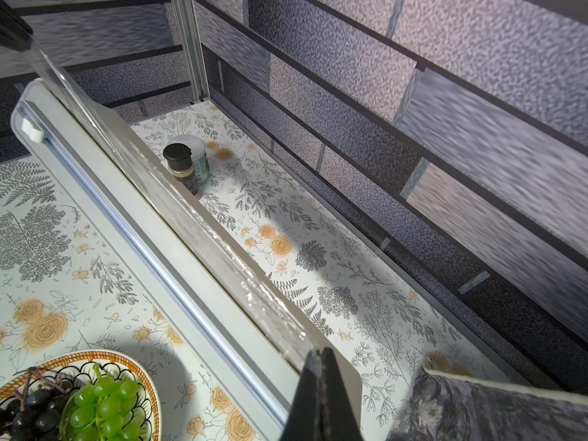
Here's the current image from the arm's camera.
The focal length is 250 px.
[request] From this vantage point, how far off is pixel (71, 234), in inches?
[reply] I'd say 17.8 in.
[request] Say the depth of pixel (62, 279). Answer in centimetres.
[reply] Somewhere near 41.0 cm.
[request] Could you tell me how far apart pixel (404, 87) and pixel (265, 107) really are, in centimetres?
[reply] My estimate is 34.0 cm.
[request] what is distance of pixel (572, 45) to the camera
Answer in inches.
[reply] It's about 8.0 in away.
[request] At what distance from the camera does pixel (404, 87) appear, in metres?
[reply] 0.331 m or so.
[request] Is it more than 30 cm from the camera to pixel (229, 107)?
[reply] yes
